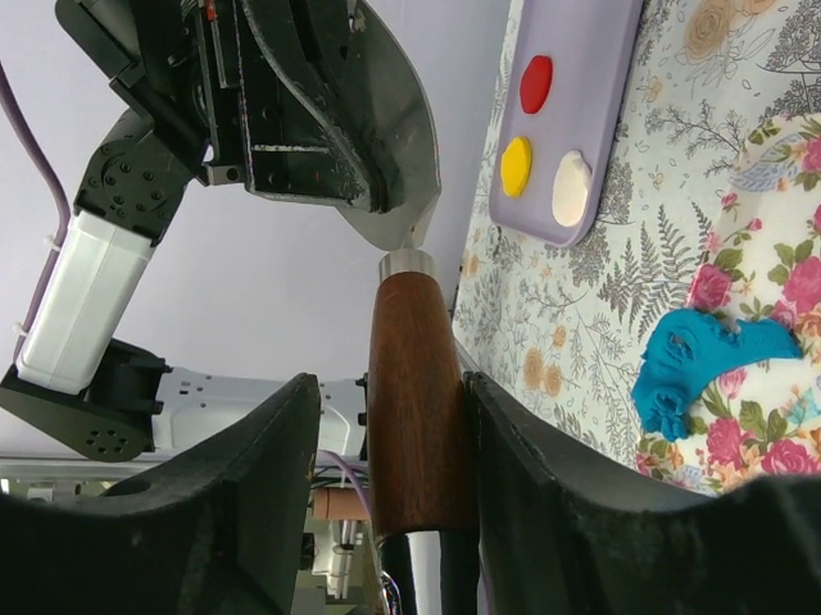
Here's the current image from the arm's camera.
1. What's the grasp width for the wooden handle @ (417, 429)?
23 mm.
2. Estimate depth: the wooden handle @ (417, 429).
126 mm.
